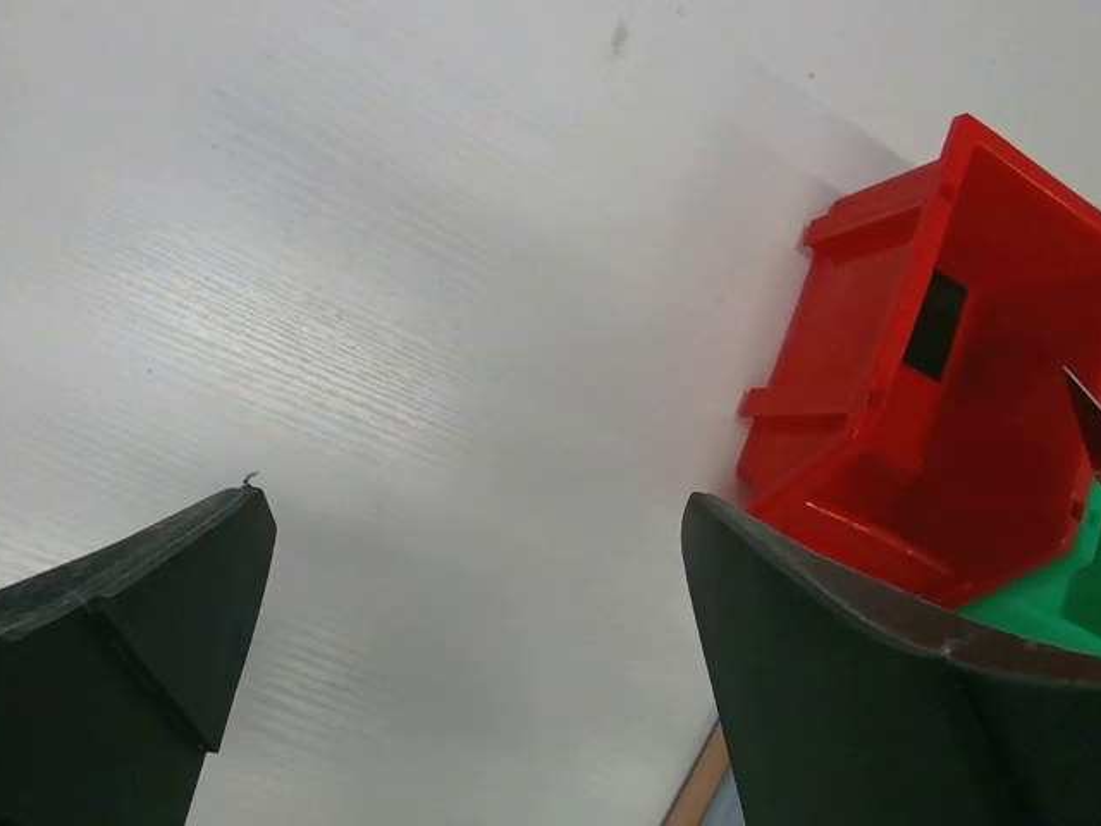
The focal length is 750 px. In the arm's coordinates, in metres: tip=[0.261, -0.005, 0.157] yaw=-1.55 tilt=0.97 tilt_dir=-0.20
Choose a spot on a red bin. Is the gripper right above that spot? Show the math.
Red bin: pixel (914, 468)
Going straight down, the gripper lands at: (377, 479)
Error right in the picture ≈ 0.269 m
Error up in the picture ≈ 0.003 m
Picture right, in the arm's axes = (cos(yaw), sin(yaw)) = (cos(-1.55), sin(-1.55)) = (0.021, -1.000)
Picture up, in the arm's axes = (-sin(yaw), cos(yaw)) = (1.000, 0.021)
Move = error right × picture right + error up × picture up = 0.269 × (0.021, -1.000) + 0.003 × (1.000, 0.021) = (0.009, -0.269) m
Target = tip + move = (0.261, -0.005) + (0.009, -0.269) = (0.270, -0.274) m
Distance to move = √(0.009² + (-0.269)²) = 0.269 m
Lined up (within 0.02 m)? 0.269 ≥ 0.02, so no
